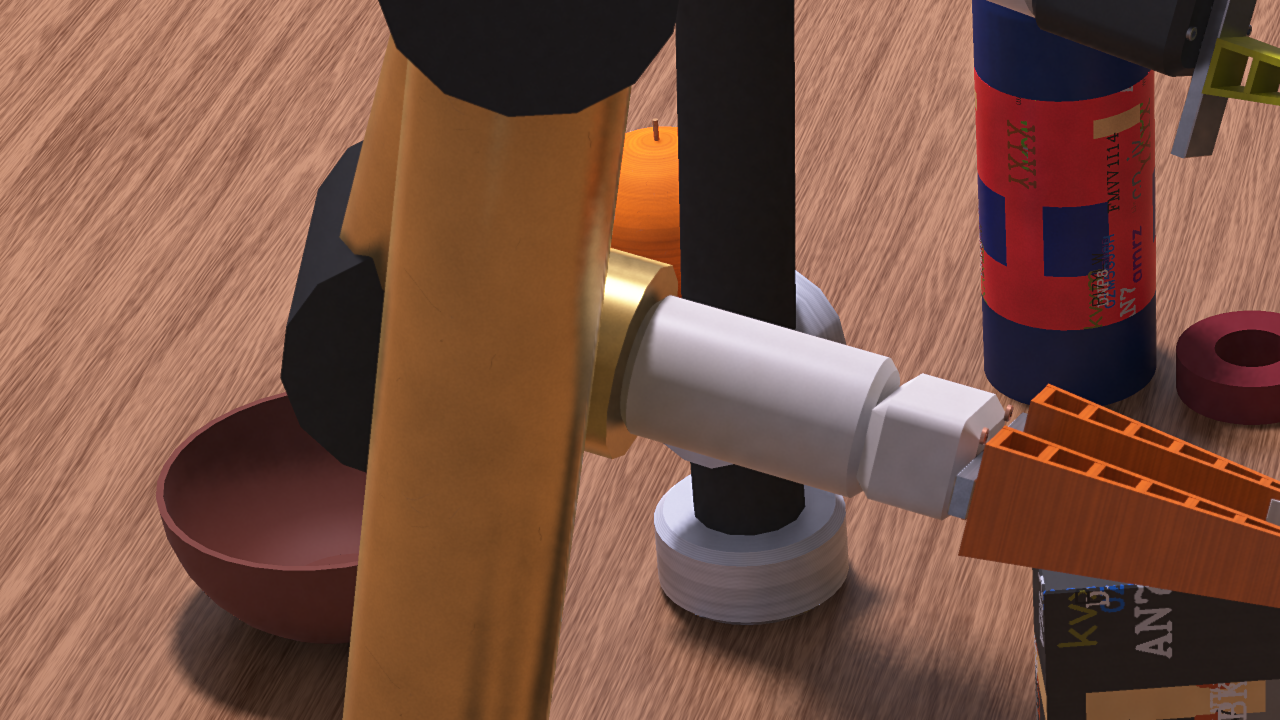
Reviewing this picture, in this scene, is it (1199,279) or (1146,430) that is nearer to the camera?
(1146,430)

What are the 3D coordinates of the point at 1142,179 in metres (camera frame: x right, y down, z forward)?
(0.213, -0.077, 1.733)

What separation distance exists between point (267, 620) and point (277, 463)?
112mm

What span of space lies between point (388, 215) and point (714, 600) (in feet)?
1.689

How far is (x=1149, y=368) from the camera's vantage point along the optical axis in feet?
5.855

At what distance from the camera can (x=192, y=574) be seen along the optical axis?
1.634 metres

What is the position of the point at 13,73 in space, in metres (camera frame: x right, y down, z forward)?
(-0.328, -0.150, 2.137)

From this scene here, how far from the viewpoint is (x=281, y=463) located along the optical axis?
67.59 inches

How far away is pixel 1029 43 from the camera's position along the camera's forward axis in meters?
1.688

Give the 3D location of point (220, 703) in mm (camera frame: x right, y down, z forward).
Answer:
(-167, 137, 1627)

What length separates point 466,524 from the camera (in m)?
1.131

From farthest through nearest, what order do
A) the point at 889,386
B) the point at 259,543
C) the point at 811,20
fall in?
the point at 811,20
the point at 259,543
the point at 889,386

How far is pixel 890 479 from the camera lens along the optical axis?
3.855ft

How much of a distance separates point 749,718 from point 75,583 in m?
0.307

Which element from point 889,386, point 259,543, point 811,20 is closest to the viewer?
point 889,386

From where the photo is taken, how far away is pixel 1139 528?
1144 millimetres

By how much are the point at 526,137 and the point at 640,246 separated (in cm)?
76.5

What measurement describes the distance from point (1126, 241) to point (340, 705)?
394mm

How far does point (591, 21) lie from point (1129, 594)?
1.234 feet

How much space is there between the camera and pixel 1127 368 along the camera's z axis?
1.771 meters

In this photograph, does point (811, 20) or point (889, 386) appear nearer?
point (889, 386)

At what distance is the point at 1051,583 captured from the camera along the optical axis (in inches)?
52.46
